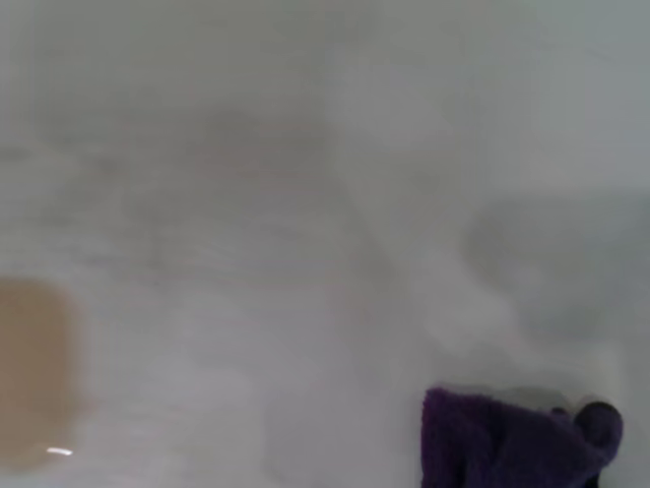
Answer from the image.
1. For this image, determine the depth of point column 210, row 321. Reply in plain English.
Roughly 0.233 metres.
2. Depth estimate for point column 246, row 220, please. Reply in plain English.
Approximately 0.236 metres.
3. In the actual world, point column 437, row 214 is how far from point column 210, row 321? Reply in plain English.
Estimated: 0.096 metres.
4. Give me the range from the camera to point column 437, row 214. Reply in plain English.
0.238 metres or so.
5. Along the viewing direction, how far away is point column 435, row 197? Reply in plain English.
Looks like 0.238 metres.
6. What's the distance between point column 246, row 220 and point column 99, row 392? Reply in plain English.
I get 0.084 metres.
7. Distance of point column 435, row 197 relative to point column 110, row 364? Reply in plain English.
Somewhere around 0.138 metres.
